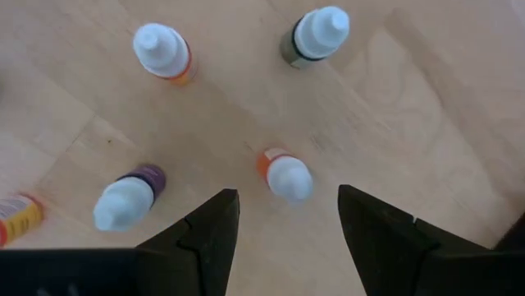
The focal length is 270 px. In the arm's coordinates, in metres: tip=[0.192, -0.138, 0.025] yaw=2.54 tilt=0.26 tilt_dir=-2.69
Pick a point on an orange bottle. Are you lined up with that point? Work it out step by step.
Orange bottle: pixel (285, 175)
Spot straight below the gripper: (289, 194)
Gap right in the picture ≈ -0.003 m
Gap up in the picture ≈ 0.010 m
Picture right, in the arm's axes = (cos(yaw), sin(yaw)) = (cos(2.54), sin(2.54)) = (-0.824, 0.566)
Picture up, in the arm's axes = (-sin(yaw), cos(yaw)) = (-0.566, -0.824)
Move = gap right · picture right + gap up · picture up = -0.003 · (-0.824, 0.566) + 0.010 · (-0.566, -0.824) = (-0.003, -0.010) m
New position = tip + move = (0.192, -0.138) + (-0.003, -0.010) = (0.189, -0.148) m
Distance to move = √((-0.003)² + (-0.010)²) = 0.010 m
Lined up (within 0.02 m)? 0.010 < 0.02, so yes
